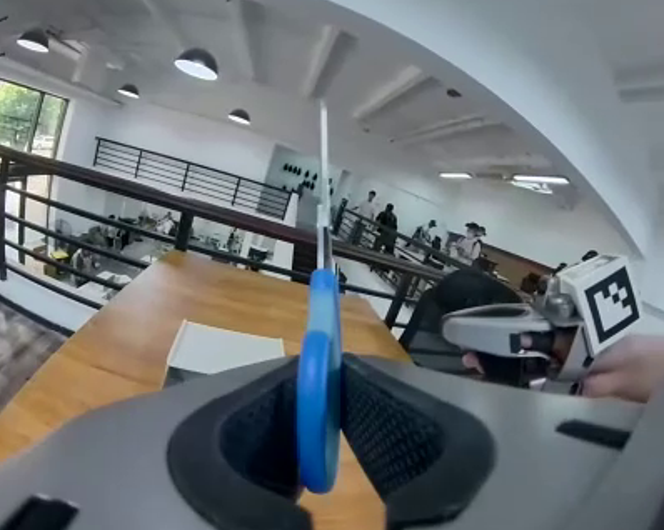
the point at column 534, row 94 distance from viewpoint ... 1.22 m.
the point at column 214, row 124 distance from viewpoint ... 5.46 m.
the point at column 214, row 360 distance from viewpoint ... 0.49 m.
